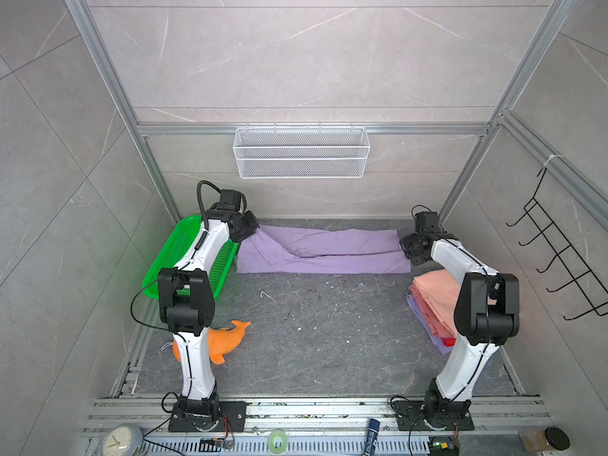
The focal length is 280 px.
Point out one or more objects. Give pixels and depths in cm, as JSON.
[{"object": "white analog clock", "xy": [127, 440], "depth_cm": 68.1}, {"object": "black wire hook rack", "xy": [534, 207], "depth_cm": 77.3}]
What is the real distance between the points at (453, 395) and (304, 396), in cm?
38.7
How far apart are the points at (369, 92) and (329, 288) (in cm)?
65.7
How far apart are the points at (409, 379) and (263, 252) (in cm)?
61.4
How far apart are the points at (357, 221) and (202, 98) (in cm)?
75.2
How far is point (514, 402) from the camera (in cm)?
78.8
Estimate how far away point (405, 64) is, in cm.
79.9
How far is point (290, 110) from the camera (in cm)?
90.0
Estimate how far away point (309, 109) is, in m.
0.895
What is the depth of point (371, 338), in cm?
89.6
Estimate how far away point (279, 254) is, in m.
1.016
